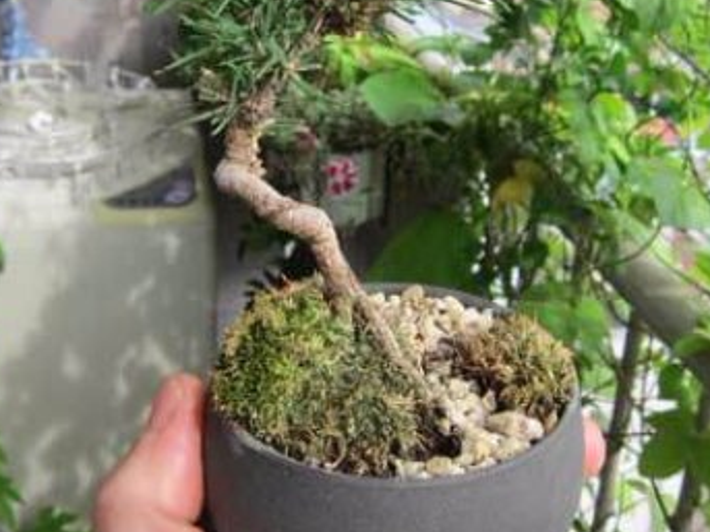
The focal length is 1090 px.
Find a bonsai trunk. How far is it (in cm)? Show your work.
Location: (299, 224)
Edges: (230, 123), (423, 390)
Span in the image = sqrt((423 - 230)^2 + (390 - 123)^2) = 329 px
Actual span ≈ 8.5 cm
Distance from the camera = focal length * actual span / span in the image = 1090 * 8.5 / 329 = 28.2 cm
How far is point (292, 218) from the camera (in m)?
0.28
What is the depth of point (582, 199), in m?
0.41
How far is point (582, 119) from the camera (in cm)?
38.8
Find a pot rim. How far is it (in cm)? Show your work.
Location: (400, 481)
Edges: (247, 448), (582, 468)
Span in the image = sqrt((582 - 247)^2 + (468 - 448)^2) = 336 px
Actual span ≈ 8.3 cm
Distance from the camera = focal length * actual span / span in the image = 1090 * 8.3 / 336 = 26.9 cm
